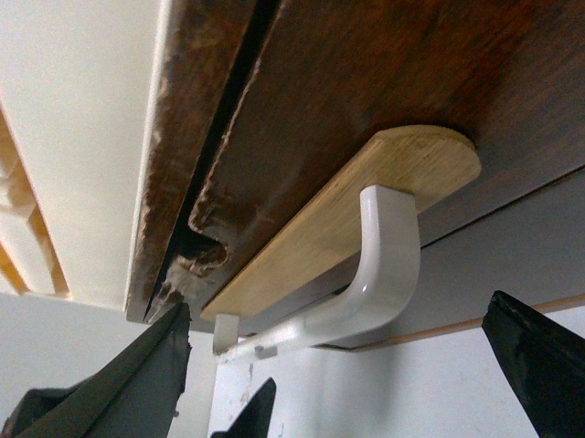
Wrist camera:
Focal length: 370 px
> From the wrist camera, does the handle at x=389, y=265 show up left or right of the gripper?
Right
